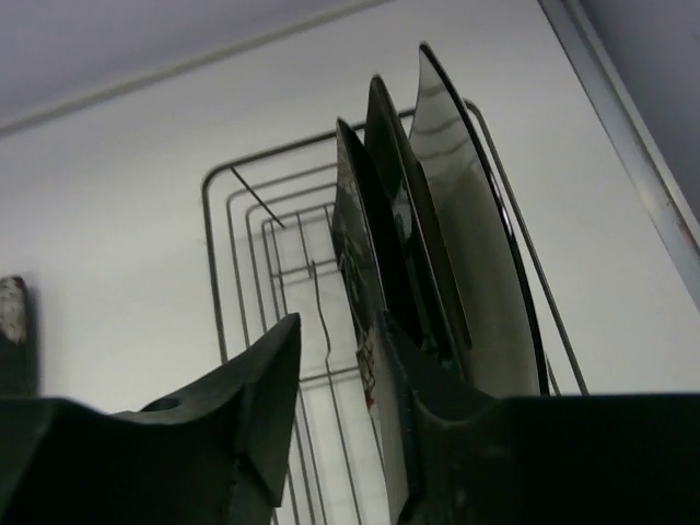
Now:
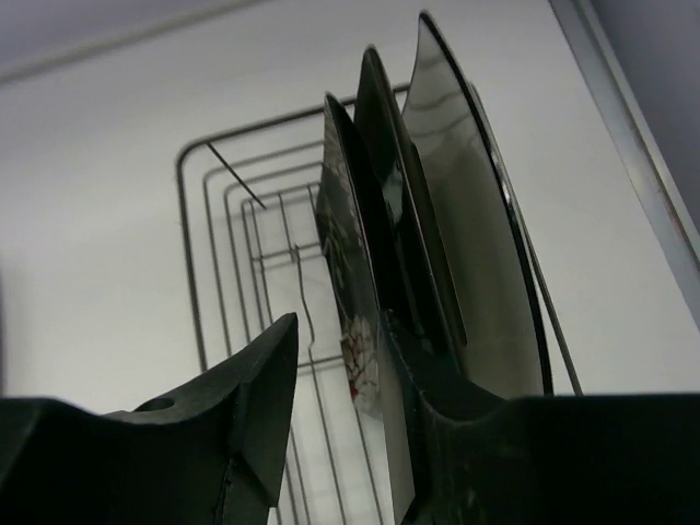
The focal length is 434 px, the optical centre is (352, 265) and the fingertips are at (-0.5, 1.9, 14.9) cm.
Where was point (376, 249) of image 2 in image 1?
[385, 261]
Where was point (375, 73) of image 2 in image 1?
[381, 100]
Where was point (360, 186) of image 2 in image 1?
[369, 204]
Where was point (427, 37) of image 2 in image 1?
[427, 68]
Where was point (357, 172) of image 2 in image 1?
[366, 191]
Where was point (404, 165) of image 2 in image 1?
[408, 184]
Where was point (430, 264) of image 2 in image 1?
[434, 275]
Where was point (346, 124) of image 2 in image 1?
[356, 147]
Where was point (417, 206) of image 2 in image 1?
[421, 221]
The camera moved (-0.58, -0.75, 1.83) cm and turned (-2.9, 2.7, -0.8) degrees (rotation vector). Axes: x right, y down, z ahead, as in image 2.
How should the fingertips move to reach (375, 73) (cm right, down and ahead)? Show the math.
Same point in image 1: (381, 100)
Lens distortion: small
Without the rotation = (381, 100) rotated by (2.9, -2.7, 0.8) degrees = (363, 75)
Shift in x = 363 - 375 = -12 px
Pixels from centre = 363 - 352 = 11 px
Depth = (focal length * move right - pixels from centre * move ahead) / shift = (434 * (-0.58) - 11 * 1.83) / (-12) = (-251.72 - 20.13) / (-12) = -271.85 / (-12) = 22.7 cm
Right of the camera = (x - centre x) * depth / focal length = (375 - 352) * 22.7 / 434 = 1.2 cm
Down from the camera = (y - centre y) * depth / focal length = (73 - 265) * 22.7 / 434 = -10.0 cm
Offset = (right, down, depth) - fingertips = (1.2, -10.0, 22.7) - (-0.5, 1.9, 14.9) = (1.7, -11.9, 7.8) cm
Would closing now pinch that exact spot? no
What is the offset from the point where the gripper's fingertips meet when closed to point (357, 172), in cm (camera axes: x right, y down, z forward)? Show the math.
Same point in image 1: (366, 191)
Lens distortion: small
Without the rotation = (366, 191) rotated by (2.9, -2.7, 0.8) degrees = (347, 168)
Shift in x = 347 - 357 = -10 px
Pixels from centre = 347 - 352 = -5 px
Depth = (focal length * move right - pixels from centre * move ahead) / shift = (434 * (-0.58) - (-5) * 1.83) / (-10) = (-251.72 - (-9.15)) / (-10) = -242.57 / (-10) = 24.3 cm
Right of the camera = (x - centre x) * depth / focal length = (357 - 352) * 24.3 / 434 = 0.3 cm
Down from the camera = (y - centre y) * depth / focal length = (172 - 265) * 24.3 / 434 = -5.2 cm
Offset = (right, down, depth) - fingertips = (0.3, -5.2, 24.3) - (-0.5, 1.9, 14.9) = (0.8, -7.1, 9.4) cm
Would closing now pinch that exact spot? no
